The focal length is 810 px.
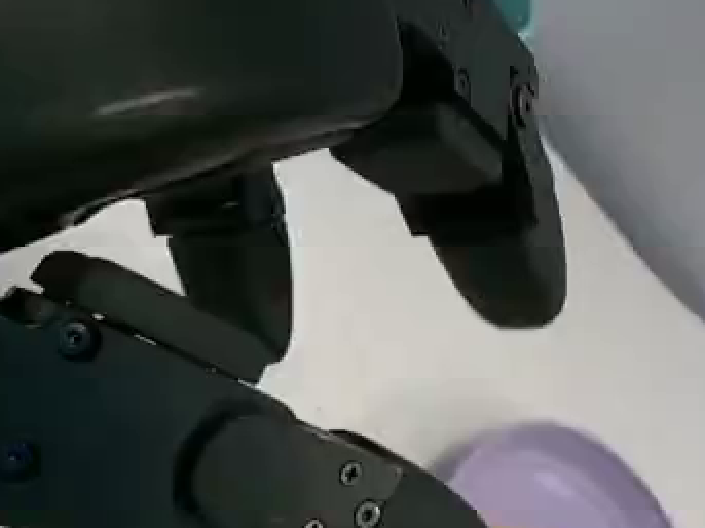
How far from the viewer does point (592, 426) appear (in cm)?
41.5

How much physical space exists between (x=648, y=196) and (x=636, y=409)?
158 millimetres

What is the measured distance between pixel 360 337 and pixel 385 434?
4.2cm

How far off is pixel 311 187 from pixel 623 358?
0.738 ft

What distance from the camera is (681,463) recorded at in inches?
17.96

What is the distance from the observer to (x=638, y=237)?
21.77 inches

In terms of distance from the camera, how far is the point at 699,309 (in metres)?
0.57

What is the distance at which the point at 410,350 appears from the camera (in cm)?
35.2

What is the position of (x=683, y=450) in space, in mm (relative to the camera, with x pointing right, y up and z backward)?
(197, -112, -464)

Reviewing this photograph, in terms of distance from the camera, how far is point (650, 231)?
54.7 centimetres

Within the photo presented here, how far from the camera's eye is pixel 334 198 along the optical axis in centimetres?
36.2

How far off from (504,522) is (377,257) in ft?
0.42

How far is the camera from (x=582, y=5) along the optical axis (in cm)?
47.9

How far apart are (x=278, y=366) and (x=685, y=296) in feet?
1.23

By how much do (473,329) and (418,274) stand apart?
0.04m

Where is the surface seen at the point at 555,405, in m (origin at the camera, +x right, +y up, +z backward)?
(0.103, -0.072, -0.402)

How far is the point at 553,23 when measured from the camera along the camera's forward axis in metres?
0.49

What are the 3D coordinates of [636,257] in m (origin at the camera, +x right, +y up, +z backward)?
(0.188, 0.004, -0.527)
